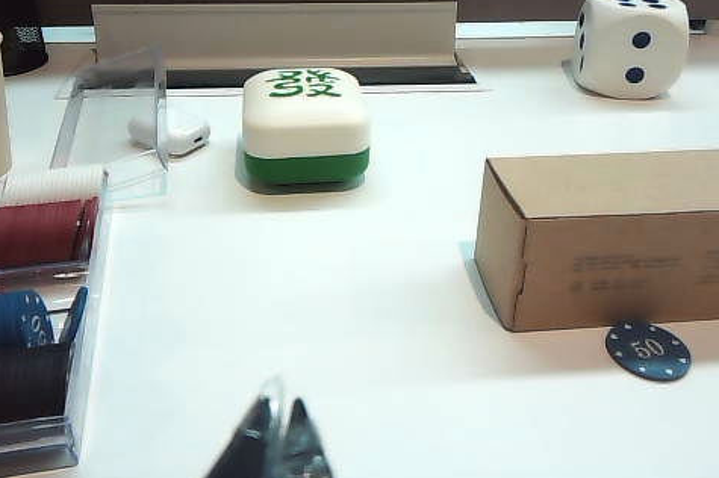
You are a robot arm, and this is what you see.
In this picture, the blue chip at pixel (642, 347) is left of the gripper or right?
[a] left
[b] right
b
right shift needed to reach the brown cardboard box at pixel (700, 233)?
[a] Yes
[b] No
a
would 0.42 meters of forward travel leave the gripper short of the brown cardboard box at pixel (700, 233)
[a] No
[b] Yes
a
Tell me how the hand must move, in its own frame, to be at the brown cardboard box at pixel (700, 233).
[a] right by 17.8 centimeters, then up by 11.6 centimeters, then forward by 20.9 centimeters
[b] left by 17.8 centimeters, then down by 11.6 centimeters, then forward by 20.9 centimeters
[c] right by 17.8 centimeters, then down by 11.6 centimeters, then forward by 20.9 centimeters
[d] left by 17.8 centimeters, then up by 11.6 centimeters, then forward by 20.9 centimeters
c
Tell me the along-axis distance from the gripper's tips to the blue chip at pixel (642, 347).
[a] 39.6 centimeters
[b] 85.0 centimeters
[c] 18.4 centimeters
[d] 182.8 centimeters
c
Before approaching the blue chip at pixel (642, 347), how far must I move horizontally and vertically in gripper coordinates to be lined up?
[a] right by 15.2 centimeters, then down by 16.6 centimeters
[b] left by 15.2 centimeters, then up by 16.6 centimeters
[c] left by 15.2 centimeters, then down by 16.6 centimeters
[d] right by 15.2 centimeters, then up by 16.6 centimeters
a
